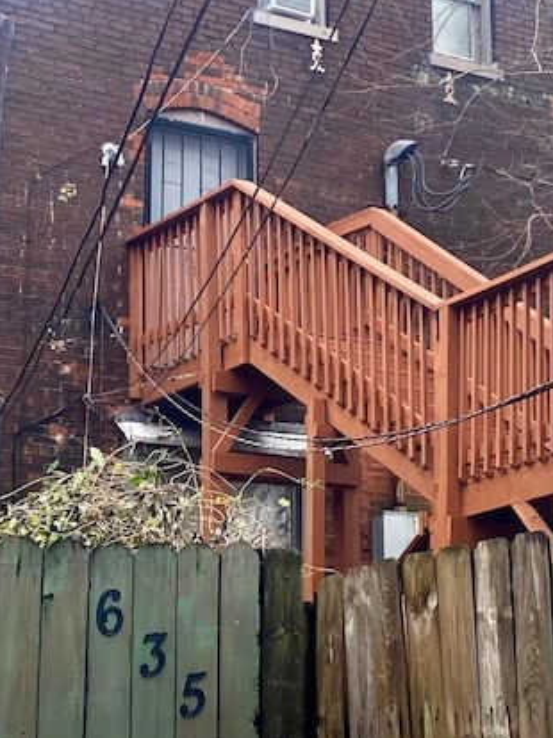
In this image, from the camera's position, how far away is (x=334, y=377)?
10.6m

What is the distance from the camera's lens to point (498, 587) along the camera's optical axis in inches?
193

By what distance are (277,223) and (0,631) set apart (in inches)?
270

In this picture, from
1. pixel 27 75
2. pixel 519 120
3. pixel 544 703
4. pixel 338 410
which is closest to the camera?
pixel 544 703

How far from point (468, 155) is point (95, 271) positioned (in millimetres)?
4346

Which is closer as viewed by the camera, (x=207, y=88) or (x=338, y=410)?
(x=338, y=410)

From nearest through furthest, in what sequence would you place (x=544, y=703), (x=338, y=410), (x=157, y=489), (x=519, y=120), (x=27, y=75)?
1. (x=544, y=703)
2. (x=157, y=489)
3. (x=338, y=410)
4. (x=27, y=75)
5. (x=519, y=120)

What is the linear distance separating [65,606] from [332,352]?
18.9 feet

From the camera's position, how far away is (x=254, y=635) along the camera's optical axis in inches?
209

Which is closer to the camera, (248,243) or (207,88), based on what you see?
(248,243)

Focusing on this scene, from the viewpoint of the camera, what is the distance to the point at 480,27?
16.6m

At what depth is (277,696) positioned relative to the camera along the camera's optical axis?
5.35 meters

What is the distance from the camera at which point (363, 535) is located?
14.1m

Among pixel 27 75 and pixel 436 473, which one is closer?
pixel 436 473

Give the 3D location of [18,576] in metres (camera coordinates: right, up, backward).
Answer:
(-0.76, -0.61, -4.94)

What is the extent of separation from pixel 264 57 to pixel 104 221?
2472 mm

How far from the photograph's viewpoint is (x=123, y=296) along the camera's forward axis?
13.6 meters

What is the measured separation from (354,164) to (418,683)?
10.4 meters

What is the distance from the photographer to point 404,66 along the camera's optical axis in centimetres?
1574

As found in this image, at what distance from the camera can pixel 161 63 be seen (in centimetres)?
1434

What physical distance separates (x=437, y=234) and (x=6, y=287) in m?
4.41

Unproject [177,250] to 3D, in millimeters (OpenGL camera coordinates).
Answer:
(-765, 920, -12875)

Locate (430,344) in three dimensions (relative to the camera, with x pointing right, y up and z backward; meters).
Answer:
(0.91, 0.14, -9.68)
